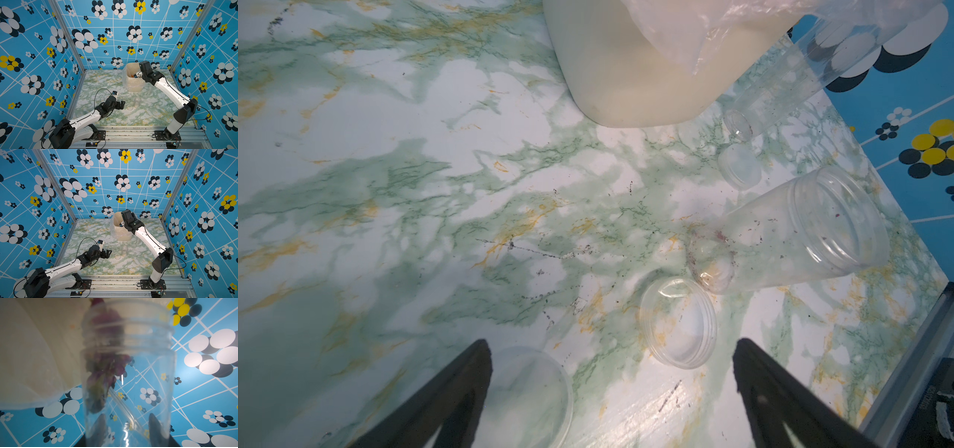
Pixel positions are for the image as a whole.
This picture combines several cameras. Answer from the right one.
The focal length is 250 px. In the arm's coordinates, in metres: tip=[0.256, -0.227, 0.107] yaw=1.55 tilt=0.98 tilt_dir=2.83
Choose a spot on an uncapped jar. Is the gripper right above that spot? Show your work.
Uncapped jar: at (799, 233)
Where the gripper would land: (554, 347)
Error right in the image: about 0.124 m
Error up in the image: about 0.061 m
Image right, in the arm's axes = (cos(yaw), sin(yaw)) = (cos(1.55), sin(1.55)) = (0.021, 1.000)
Image up, in the arm's axes = (-sin(yaw), cos(yaw)) = (-1.000, 0.021)
Move = error right * image right + error up * image up = 0.124 * (0.021, 1.000) + 0.061 * (-1.000, 0.021) = (-0.058, 0.125) m
New position = tip + move = (0.256, -0.227) + (-0.058, 0.125) = (0.198, -0.102) m
Distance to move = sqrt((-0.058)^2 + 0.125^2) = 0.138 m
Lined up (within 0.02 m)? 0.138 >= 0.02, so no
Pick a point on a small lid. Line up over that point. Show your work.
Small lid: at (740, 166)
Where the gripper would land: (554, 347)
Error right in the image: about 0.211 m
Error up in the image: about 0.187 m
Image right, in the arm's axes = (cos(yaw), sin(yaw)) = (cos(1.55), sin(1.55)) = (0.021, 1.000)
Image up, in the arm's axes = (-sin(yaw), cos(yaw)) = (-1.000, 0.021)
Move = error right * image right + error up * image up = 0.211 * (0.021, 1.000) + 0.187 * (-1.000, 0.021) = (-0.183, 0.215) m
New position = tip + move = (0.256, -0.227) + (-0.183, 0.215) = (0.073, -0.012) m
Distance to move = sqrt((-0.183)^2 + 0.215^2) = 0.282 m
Lined up already (within 0.02 m)? 0.282 >= 0.02, so no
